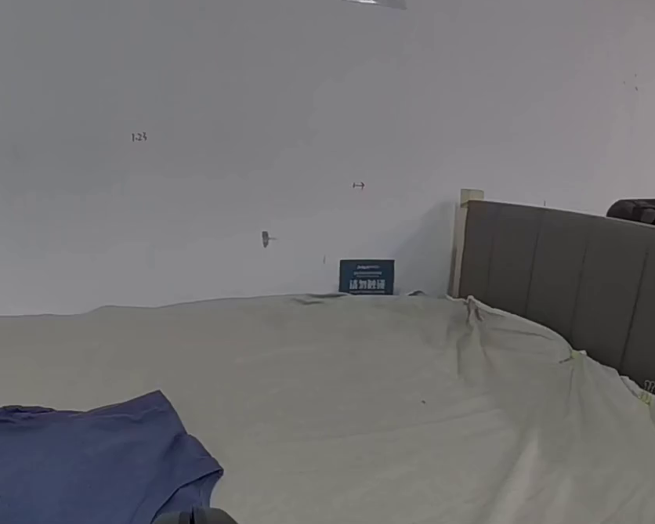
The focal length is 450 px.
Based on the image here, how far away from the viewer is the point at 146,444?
450 millimetres

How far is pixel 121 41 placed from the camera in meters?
1.012

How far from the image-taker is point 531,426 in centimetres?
58.7

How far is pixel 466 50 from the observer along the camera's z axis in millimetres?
1333

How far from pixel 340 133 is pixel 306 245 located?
1.084 feet

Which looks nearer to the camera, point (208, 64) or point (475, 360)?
point (475, 360)

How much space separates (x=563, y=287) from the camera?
2.956ft

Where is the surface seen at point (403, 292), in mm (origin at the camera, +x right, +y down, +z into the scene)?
(238, 89, 1381)

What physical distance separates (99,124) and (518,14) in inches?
56.03

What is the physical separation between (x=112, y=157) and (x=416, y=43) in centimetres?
95.0

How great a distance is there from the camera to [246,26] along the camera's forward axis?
1114 millimetres

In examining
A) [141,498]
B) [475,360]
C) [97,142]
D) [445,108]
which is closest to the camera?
[141,498]

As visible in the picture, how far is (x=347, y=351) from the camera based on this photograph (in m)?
0.831

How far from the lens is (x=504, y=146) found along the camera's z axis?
1.427 metres

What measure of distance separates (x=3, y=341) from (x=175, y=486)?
633 millimetres

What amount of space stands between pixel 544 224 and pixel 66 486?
1.034m

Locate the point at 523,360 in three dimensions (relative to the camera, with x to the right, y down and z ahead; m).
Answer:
(0.387, 0.173, 0.812)

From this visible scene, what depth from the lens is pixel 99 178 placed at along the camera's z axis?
1.049 m

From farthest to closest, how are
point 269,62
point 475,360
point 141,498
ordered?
point 269,62 > point 475,360 > point 141,498

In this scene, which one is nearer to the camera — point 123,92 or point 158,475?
point 158,475

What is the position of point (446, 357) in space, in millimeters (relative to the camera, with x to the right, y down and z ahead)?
(227, 170, 816)

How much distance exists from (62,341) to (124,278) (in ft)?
1.149

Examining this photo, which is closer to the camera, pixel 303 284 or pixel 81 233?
pixel 81 233
